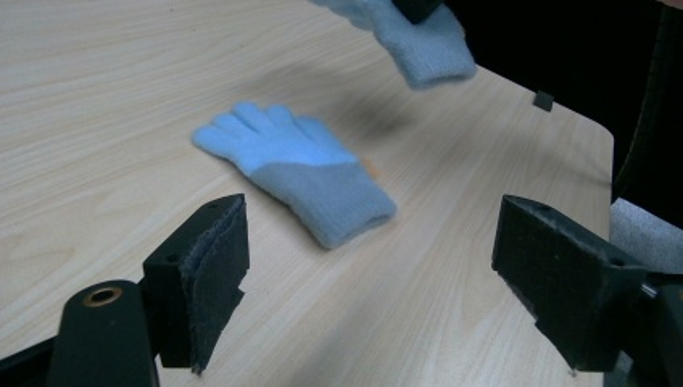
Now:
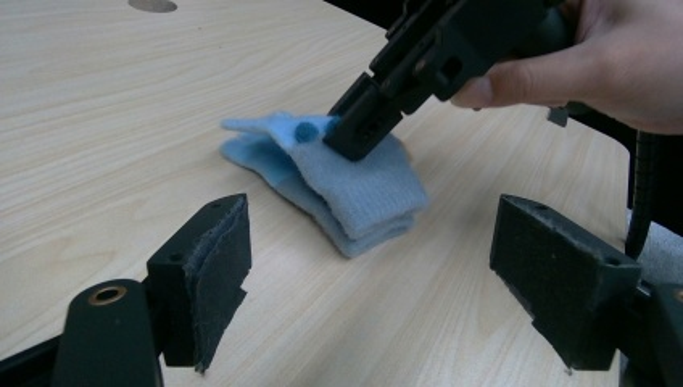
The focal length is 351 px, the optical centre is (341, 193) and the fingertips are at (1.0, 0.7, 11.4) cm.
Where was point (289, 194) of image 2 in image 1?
[264, 184]
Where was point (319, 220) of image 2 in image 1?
[296, 210]
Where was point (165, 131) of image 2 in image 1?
[131, 119]
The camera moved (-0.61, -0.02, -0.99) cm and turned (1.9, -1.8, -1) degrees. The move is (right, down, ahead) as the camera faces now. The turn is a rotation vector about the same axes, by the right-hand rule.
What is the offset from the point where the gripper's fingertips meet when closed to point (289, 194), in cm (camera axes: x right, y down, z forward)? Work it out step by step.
Same point in image 1: (264, 184)
Lens distortion: small
Corrected for the turn = (264, 184) rotated by (-1.9, 1.8, 1) degrees = (276, 194)
Shift in x = 276 - 289 = -13 px
Pixels from centre = 276 - 341 = -65 px
Depth = (focal length · move right - pixels from centre · move ahead) / shift = (351 · (-0.61) - (-65) · (-0.99)) / (-13) = (-214.11 - 64.35) / (-13) = -278.46 / (-13) = 21.4 cm
Right of the camera = (x - centre x) · depth / focal length = (289 - 341) · 21.4 / 351 = -3.2 cm
Down from the camera = (y - centre y) · depth / focal length = (194 - 193) · 21.4 / 351 = 0.1 cm
From the fingertips = (right, down, depth) - fingertips = (-3.2, 0.1, 21.4) - (1.0, 0.7, 11.4) = (-4.2, -0.6, 10.0) cm
Between the fingers? no
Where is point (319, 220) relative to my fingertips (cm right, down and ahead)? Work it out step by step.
Same point in image 1: (296, 210)
Lens distortion: small
Corrected for the turn = (296, 210) rotated by (-1.9, 1.8, 1) degrees = (307, 221)
Shift in x = 307 - 319 = -12 px
Pixels from centre = 307 - 341 = -34 px
Depth = (focal length · move right - pixels from centre · move ahead) / shift = (351 · (-0.61) - (-34) · (-0.99)) / (-12) = (-214.11 - 33.66) / (-12) = -247.77 / (-12) = 20.6 cm
Right of the camera = (x - centre x) · depth / focal length = (319 - 341) · 20.6 / 351 = -1.3 cm
Down from the camera = (y - centre y) · depth / focal length = (220 - 193) · 20.6 / 351 = 1.6 cm
From the fingertips = (right, down, depth) - fingertips = (-1.3, 1.6, 20.6) - (1.0, 0.7, 11.4) = (-2.3, 0.9, 9.2) cm
Between the fingers? no
